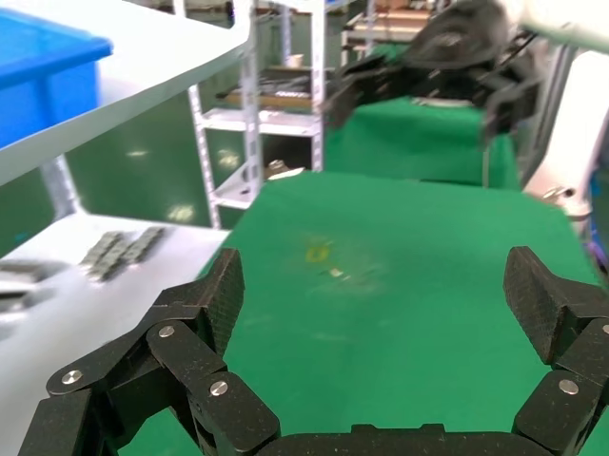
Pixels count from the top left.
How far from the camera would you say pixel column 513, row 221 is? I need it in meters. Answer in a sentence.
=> The z-distance from the camera to pixel column 513, row 221 is 0.703 m.
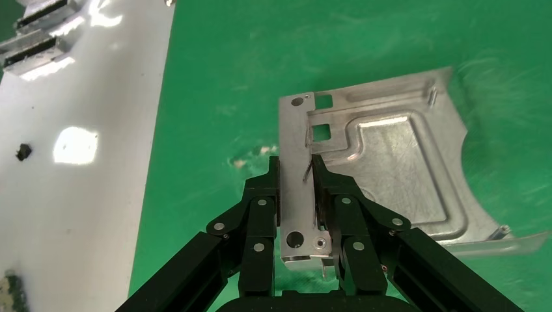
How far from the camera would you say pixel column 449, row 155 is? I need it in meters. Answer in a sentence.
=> The z-distance from the camera to pixel column 449, row 155 is 0.160 m.
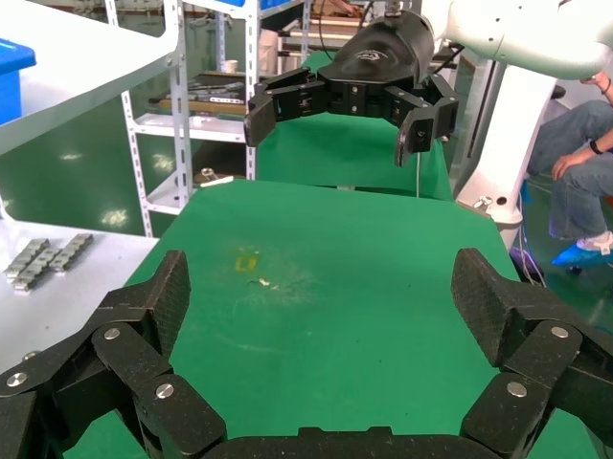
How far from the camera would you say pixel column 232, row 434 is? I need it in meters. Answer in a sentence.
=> The z-distance from the camera to pixel column 232, row 434 is 0.405 m.
